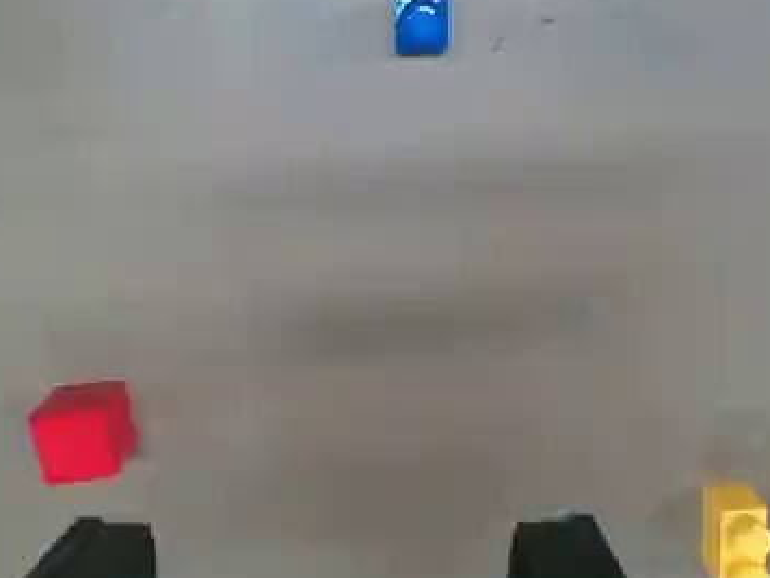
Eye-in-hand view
(1) Suppose the frame were flipped horizontally; would the red wooden cube at <85, 434> then be leftward of the blue wooden cube at <420, 14>?
Solution: no
(2) Suppose the image is a map with north at the bottom. Is the red wooden cube at <85, 434> north of the blue wooden cube at <420, 14>?
Solution: yes
(3) If a waterline drawn on the image rose steadily from its bottom edge, which of the red wooden cube at <85, 434> or the blue wooden cube at <420, 14> would it reach last?
Solution: the blue wooden cube
(4) From a fixed spot the same distance from both, which of the red wooden cube at <85, 434> or the blue wooden cube at <420, 14> would need more zoom to fill the frame?
Solution: the blue wooden cube
